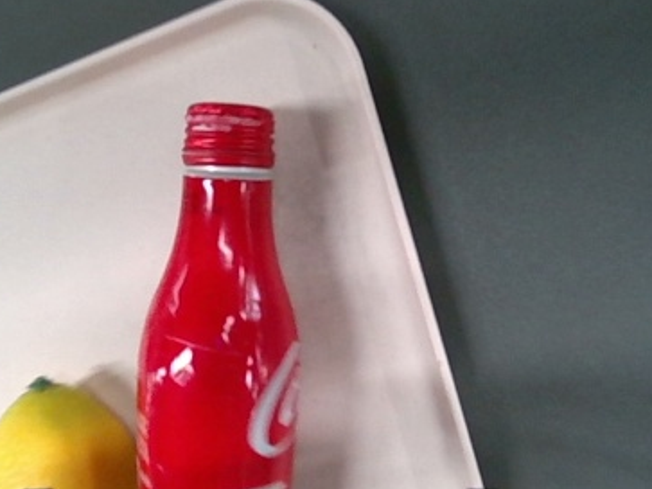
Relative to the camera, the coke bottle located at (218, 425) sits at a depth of 18.8 centimetres.
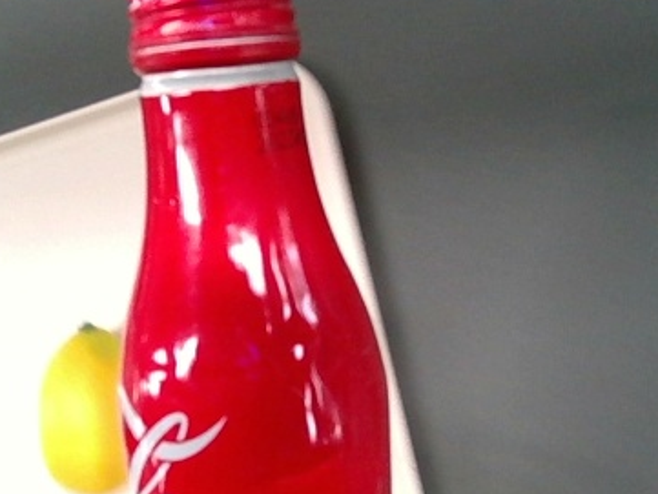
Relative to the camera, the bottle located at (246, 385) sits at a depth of 11.1 centimetres.
